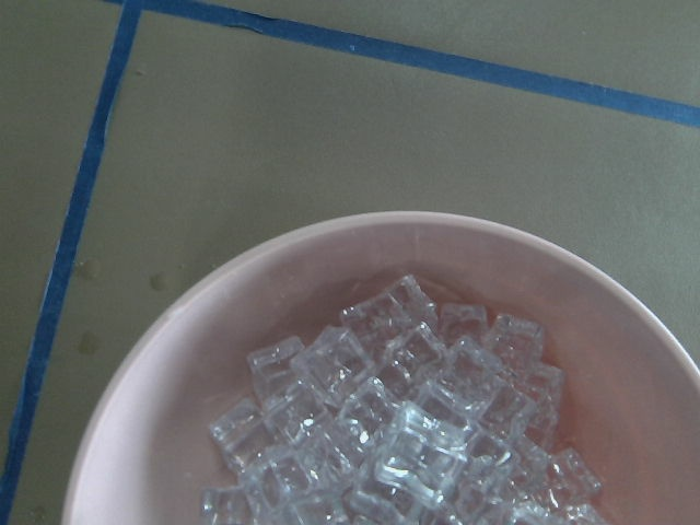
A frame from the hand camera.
### What distance separates point (348, 330) from the camera in cm? Tell me briefly.
20.9 cm from the camera.

### What distance separates point (571, 488) from the camera in cm? Tell me briefly.
20.4 cm from the camera.

### What distance separates point (361, 184) from the camera in cm? Tell me briefly.
25.4 cm from the camera.

### What distance separates point (143, 118) from the camera in cm? Tell me briefly.
25.6 cm from the camera.

### What distance separates point (501, 143) from the camera in cm? Tell me briefly.
25.5 cm from the camera.

### What distance separates point (442, 108) from the camera in cm? Tell me briefly.
25.6 cm from the camera.

